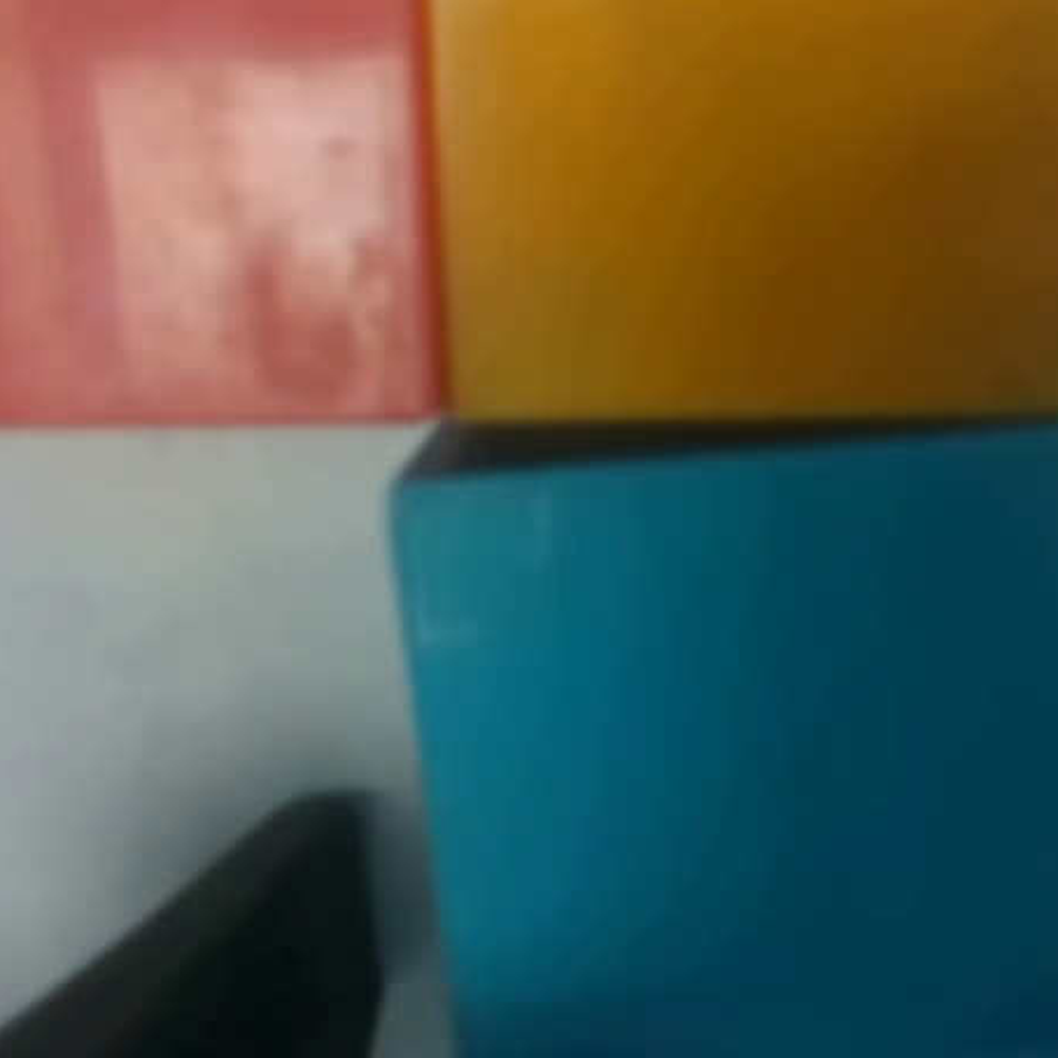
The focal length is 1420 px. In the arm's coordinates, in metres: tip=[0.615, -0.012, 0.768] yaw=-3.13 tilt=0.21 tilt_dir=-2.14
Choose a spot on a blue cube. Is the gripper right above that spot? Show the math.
Blue cube: at (774, 732)
Where the gripper would land: (773, 854)
Error right in the picture ≈ -0.005 m
Error up in the picture ≈ 0.021 m
Picture right, in the arm's axes = (cos(yaw), sin(yaw)) = (cos(-3.13), sin(-3.13)) = (-1.000, -0.012)
Picture up, in the arm's axes = (-sin(yaw), cos(yaw)) = (0.012, -1.000)
Move = error right × picture right + error up × picture up = -0.005 × (-1.000, -0.012) + 0.021 × (0.012, -1.000) = (0.005, -0.021) m
New position = tip + move = (0.615, -0.012) + (0.005, -0.021) = (0.620, -0.033) m
Distance to move = √(0.005² + (-0.021)²) = 0.022 m
Lined up (within 0.02 m)? 0.022 ≥ 0.02, so no
